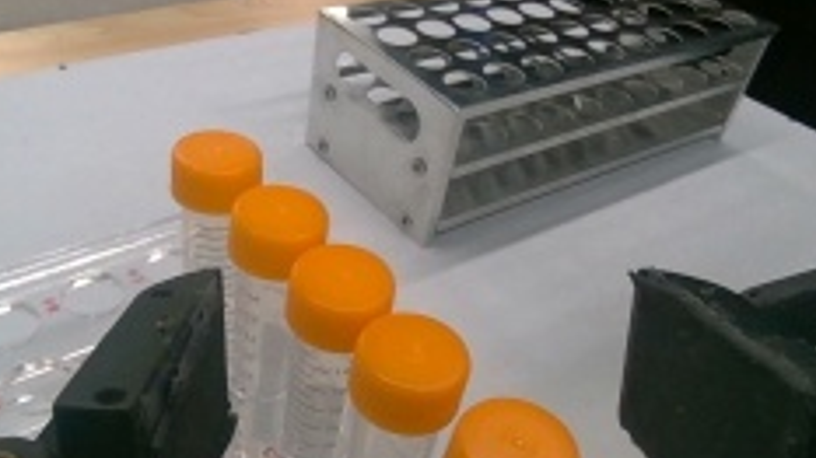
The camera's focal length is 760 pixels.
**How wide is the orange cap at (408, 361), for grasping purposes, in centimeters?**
about 1.9 centimeters

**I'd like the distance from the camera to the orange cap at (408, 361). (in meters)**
about 0.132 meters

